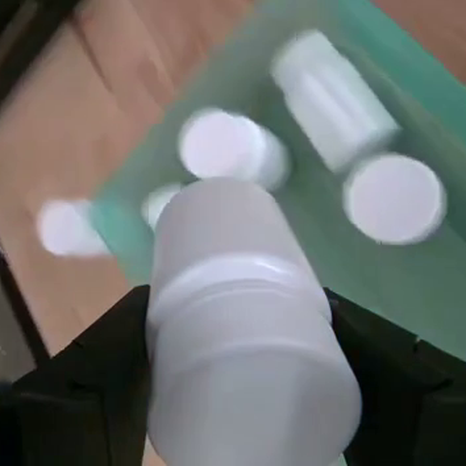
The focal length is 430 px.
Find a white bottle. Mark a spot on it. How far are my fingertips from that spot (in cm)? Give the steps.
Where the fingertips would meet: at (241, 302), depth ≈ 10.9 cm
White bottle: at (350, 128), depth ≈ 21.3 cm
Ahead = object depth - fingertip depth = 21.3 - 10.9 = 10.4 cm
Right of the fingertips ≈ 6.5 cm
Down from the fingertips ≈ -6.9 cm
Total distance = √(ahead² + right² + down²) = √(10.4² + 6.5² + (-6.9)²) = 14.1 cm
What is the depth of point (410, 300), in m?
0.236
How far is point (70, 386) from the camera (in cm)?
6.0
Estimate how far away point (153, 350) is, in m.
0.083
